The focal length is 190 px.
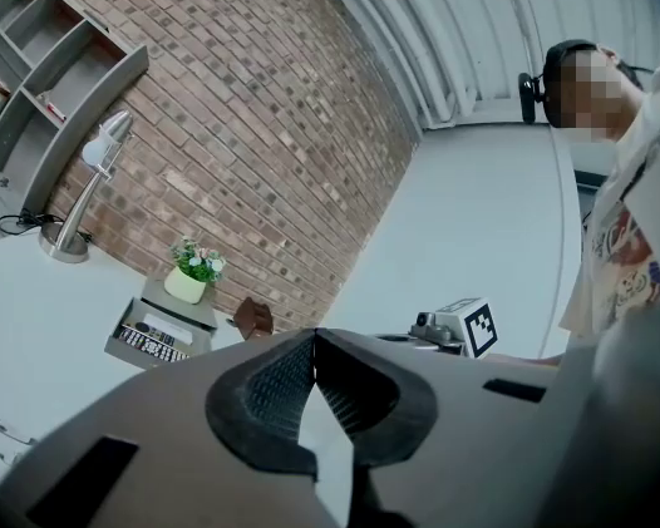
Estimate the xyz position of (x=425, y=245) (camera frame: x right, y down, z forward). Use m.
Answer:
(0.555, -0.099, 1.037)

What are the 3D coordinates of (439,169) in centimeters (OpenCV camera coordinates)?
(82.2, -66.6, 119.1)

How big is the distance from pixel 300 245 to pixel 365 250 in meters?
0.51

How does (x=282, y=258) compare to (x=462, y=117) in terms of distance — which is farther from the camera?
(x=462, y=117)

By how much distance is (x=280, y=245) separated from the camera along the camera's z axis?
83.4 cm

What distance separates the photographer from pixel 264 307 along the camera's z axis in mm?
798

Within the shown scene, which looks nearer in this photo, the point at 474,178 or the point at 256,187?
the point at 256,187

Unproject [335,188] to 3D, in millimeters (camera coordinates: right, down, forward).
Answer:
(34, -395, 942)

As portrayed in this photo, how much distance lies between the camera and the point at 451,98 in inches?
36.97

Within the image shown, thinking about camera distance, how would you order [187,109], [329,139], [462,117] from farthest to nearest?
[462,117] > [329,139] > [187,109]

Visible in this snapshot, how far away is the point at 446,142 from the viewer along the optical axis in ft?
4.13

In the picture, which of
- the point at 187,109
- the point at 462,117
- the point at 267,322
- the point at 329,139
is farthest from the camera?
the point at 462,117

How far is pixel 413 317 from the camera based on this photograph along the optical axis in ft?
3.00

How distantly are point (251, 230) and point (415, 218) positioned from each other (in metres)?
0.98

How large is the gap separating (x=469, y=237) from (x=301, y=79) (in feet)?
3.82

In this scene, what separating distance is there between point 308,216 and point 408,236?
0.64 meters

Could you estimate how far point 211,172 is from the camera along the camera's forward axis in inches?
21.46

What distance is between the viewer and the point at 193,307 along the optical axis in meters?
0.50

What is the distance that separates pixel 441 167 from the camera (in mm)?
1192

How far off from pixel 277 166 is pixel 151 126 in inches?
19.72

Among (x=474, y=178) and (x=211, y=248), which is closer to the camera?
(x=211, y=248)

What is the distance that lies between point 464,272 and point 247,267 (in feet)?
3.37

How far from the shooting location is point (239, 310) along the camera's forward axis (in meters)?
0.76
